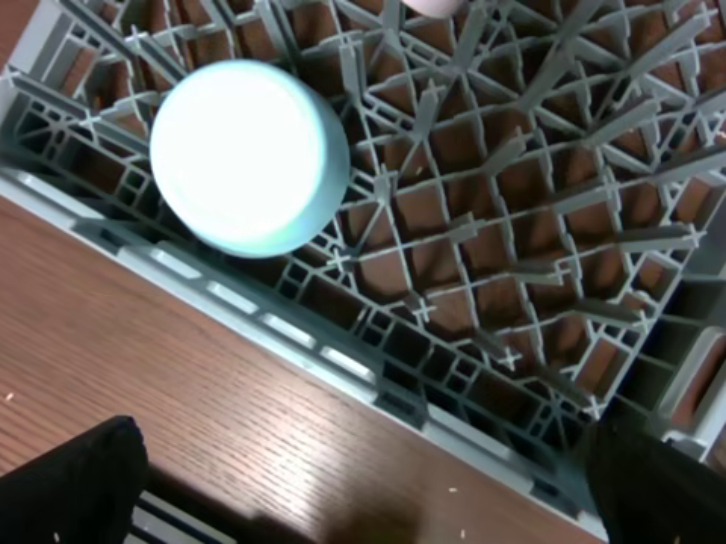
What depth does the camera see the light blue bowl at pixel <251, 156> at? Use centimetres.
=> 26.5 centimetres
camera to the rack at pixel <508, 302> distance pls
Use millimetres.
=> 349 millimetres
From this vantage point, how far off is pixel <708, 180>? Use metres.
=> 0.332 metres
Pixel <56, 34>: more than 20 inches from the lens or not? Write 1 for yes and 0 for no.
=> 0
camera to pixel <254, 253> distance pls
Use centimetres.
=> 29.8 centimetres
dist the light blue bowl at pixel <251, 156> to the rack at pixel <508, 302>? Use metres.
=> 0.202 metres
